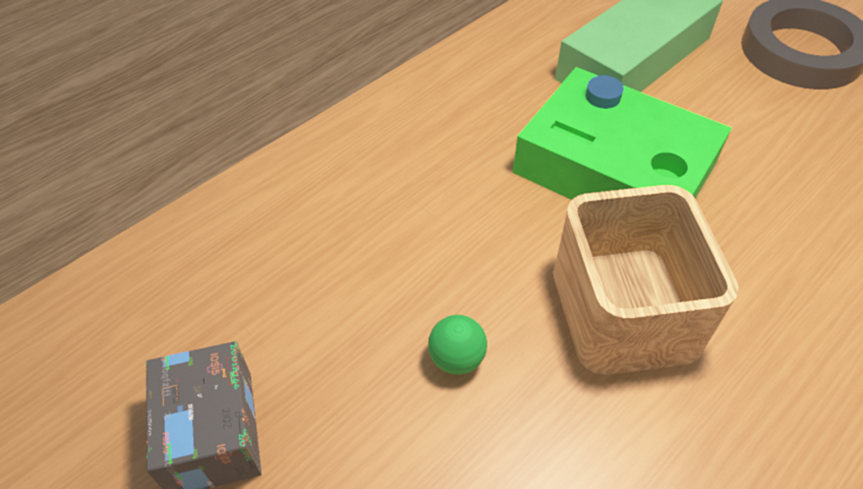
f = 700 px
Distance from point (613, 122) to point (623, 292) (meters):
0.146
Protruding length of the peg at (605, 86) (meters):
0.011
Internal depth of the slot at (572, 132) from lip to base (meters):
0.006
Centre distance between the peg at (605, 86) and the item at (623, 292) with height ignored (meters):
0.182
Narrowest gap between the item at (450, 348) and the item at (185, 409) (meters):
0.119
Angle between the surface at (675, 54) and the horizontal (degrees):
90
